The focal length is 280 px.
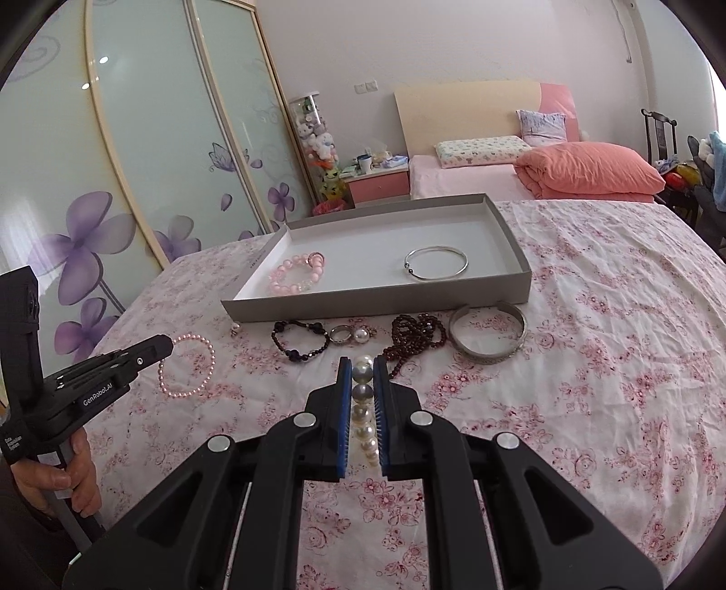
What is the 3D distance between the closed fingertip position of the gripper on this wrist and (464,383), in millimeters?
94

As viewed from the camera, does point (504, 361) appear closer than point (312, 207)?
Yes

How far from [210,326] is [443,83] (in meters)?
2.171

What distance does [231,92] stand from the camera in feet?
4.109

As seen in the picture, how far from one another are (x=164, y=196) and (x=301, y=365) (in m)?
1.161

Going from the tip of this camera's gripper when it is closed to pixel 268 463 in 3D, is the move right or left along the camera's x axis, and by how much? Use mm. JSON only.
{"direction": "left", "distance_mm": 23}

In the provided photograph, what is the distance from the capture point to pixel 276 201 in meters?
1.772

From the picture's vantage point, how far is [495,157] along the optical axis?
1.451 meters

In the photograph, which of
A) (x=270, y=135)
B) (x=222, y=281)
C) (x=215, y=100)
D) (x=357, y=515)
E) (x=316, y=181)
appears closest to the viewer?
(x=357, y=515)

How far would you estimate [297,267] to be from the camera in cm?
37.3

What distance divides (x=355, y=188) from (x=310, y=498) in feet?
6.558

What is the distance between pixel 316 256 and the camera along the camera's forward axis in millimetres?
360

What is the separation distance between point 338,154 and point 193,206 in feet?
4.532

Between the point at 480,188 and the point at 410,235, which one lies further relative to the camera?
the point at 480,188

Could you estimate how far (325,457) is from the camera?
0.063 m

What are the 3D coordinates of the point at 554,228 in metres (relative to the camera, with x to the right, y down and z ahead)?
(0.253, -0.087, 0.298)

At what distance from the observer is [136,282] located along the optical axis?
77.3 centimetres

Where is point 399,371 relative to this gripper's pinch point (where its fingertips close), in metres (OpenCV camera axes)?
(0.027, 0.022, 0.079)

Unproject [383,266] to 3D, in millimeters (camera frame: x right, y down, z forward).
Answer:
(25, -33, 325)

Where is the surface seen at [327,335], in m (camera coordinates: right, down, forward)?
(-0.032, 0.037, 0.256)

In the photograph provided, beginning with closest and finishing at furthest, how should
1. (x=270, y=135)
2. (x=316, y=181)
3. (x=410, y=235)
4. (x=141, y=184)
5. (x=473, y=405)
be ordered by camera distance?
1. (x=473, y=405)
2. (x=410, y=235)
3. (x=141, y=184)
4. (x=270, y=135)
5. (x=316, y=181)

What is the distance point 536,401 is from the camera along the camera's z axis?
15.2 centimetres

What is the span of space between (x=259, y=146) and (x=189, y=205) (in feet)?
2.506

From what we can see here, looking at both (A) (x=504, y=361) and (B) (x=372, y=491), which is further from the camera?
(A) (x=504, y=361)

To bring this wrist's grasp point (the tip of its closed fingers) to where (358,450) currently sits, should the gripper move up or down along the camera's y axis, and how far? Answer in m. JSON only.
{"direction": "down", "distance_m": 0.065}

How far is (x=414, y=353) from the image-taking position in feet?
0.698

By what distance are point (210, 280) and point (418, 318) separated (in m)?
0.375
